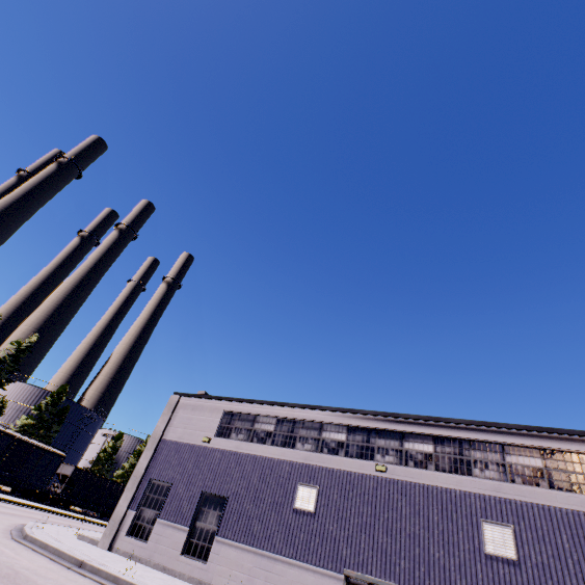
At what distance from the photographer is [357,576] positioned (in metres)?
12.5

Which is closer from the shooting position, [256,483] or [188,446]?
[256,483]

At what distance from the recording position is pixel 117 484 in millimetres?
47164

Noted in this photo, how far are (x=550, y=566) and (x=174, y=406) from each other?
60.7 ft

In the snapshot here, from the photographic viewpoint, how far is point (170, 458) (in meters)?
18.8

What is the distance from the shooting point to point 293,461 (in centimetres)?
1624

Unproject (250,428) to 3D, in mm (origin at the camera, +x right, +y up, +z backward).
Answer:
(-2226, -7393, -18337)

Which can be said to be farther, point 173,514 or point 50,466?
point 50,466

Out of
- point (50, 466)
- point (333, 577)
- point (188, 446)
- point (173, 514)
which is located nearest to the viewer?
point (333, 577)

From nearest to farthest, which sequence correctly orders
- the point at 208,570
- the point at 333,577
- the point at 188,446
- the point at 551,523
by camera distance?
1. the point at 551,523
2. the point at 333,577
3. the point at 208,570
4. the point at 188,446

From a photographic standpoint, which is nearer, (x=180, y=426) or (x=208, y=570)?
(x=208, y=570)

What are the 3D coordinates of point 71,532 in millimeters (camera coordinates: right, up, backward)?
(-12706, -13836, -19928)

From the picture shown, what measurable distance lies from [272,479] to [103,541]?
9.00m

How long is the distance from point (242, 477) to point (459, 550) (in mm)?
9509

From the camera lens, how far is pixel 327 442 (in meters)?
16.4

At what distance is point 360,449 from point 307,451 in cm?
256

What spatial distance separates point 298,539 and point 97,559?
778 cm

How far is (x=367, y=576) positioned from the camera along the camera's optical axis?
12452 mm

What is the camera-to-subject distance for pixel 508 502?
12.5 meters

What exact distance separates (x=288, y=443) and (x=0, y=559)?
10.8m

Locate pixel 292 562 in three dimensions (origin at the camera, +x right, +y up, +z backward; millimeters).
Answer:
(16, -10788, -13726)

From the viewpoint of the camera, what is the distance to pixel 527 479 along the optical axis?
12.8m

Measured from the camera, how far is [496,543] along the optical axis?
468 inches
